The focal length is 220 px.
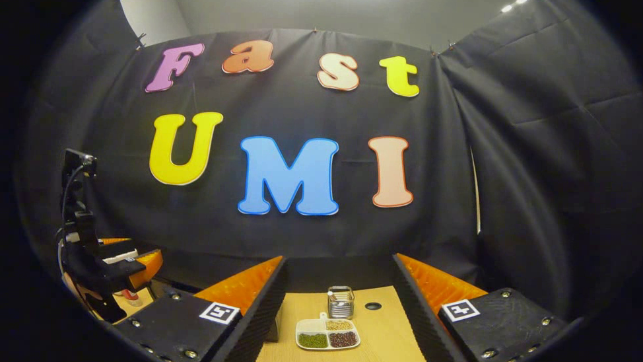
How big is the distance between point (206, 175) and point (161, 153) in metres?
0.227

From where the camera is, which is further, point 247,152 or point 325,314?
point 247,152

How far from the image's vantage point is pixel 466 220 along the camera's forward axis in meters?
0.727

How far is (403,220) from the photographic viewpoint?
0.726 m

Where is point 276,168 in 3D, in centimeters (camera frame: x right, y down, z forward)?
(-14.5, -4.6, 67.2)

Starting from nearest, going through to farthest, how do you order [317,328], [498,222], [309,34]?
[317,328] < [498,222] < [309,34]

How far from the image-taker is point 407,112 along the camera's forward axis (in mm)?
798

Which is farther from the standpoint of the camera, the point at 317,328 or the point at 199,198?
the point at 199,198

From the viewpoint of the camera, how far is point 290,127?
2.292 feet

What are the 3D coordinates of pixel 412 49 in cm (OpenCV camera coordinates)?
(51.4, -85.8, 91.0)

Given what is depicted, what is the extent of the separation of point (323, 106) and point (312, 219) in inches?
18.01

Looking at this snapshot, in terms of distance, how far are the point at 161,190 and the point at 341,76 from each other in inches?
34.11

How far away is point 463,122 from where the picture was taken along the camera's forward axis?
0.800 metres

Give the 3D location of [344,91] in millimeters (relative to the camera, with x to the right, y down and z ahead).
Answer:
(88, -401, 762)

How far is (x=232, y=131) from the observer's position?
26.16 inches

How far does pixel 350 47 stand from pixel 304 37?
0.233 m

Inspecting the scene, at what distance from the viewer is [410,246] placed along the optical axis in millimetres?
720

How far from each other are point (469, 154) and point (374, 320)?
0.841m

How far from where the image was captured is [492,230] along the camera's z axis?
64.0 centimetres

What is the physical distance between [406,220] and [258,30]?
3.980 feet

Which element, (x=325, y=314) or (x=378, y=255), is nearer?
(x=325, y=314)

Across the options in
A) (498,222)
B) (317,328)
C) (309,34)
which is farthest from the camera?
(309,34)

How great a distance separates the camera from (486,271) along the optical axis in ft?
2.096
